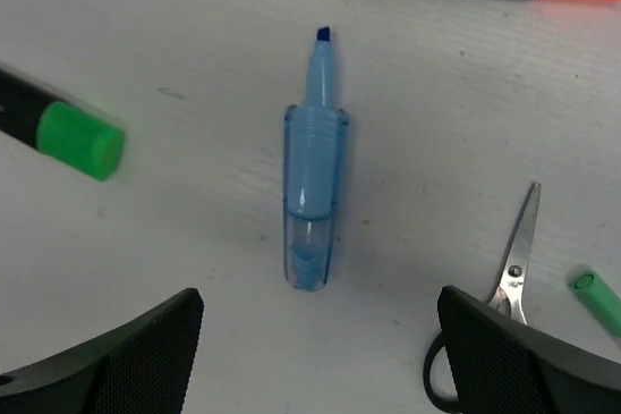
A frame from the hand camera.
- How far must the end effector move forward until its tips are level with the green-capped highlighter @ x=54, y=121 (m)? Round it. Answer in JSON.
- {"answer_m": 0.08}
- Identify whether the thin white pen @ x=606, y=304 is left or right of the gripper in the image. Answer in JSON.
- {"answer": "right"}
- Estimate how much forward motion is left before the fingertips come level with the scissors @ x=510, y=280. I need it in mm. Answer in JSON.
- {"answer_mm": 30}
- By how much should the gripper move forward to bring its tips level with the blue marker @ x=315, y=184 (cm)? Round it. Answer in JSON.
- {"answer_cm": 6}
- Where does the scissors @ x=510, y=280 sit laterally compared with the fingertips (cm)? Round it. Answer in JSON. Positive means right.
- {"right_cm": 9}
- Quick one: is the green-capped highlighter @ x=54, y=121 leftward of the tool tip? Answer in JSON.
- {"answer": true}
